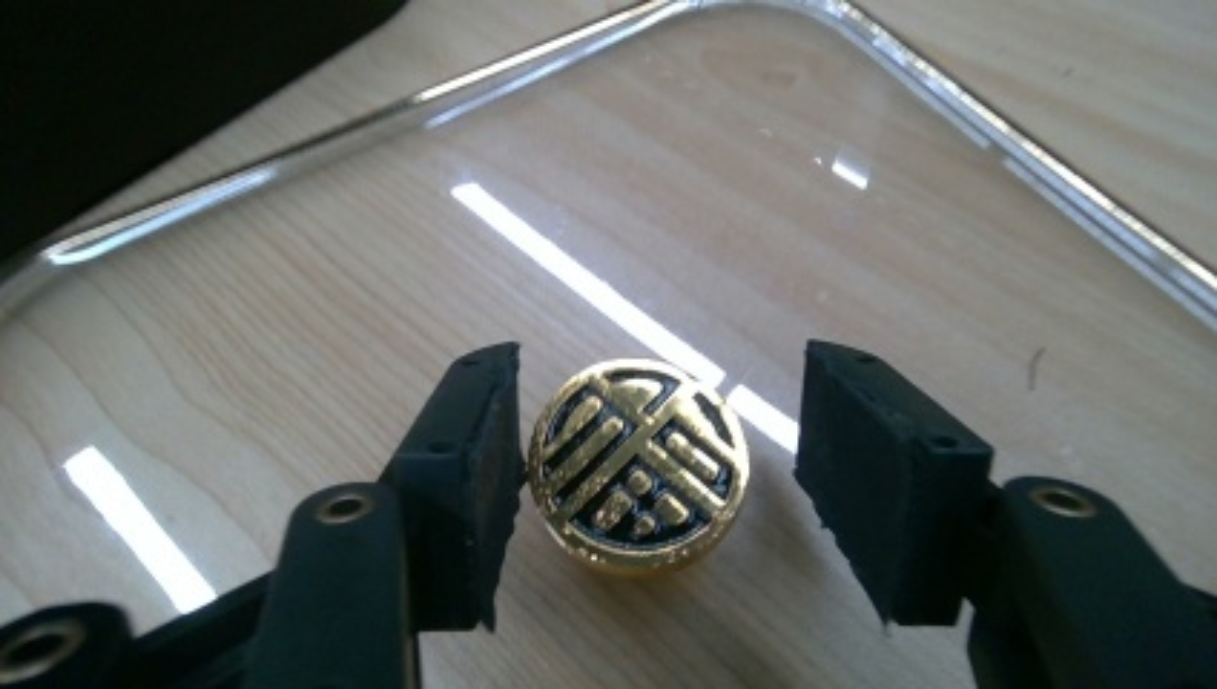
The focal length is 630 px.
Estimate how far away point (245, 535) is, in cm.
12.0
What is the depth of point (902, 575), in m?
0.070
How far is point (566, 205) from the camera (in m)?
0.156
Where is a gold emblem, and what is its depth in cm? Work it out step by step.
Location: (635, 452)
Edge pixels: (539, 420), (734, 518)
Size in the image = sqrt((734 - 539)^2 + (518 - 420)^2) = 218 px
Physical size: about 3.1 cm
Distance = focal length * physical size / size in the image = 630 * 3.1 / 218 = 9.0 cm
